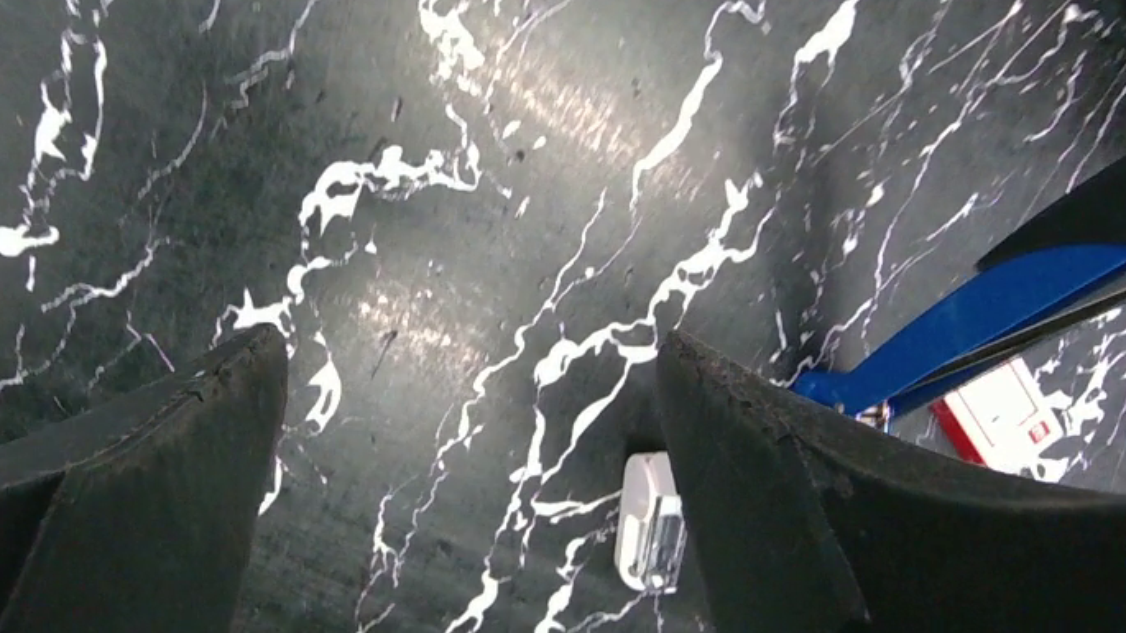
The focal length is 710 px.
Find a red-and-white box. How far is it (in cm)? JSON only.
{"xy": [998, 423], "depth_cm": 30.7}
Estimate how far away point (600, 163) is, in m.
0.26
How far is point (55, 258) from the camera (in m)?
0.23
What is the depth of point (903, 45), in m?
0.27
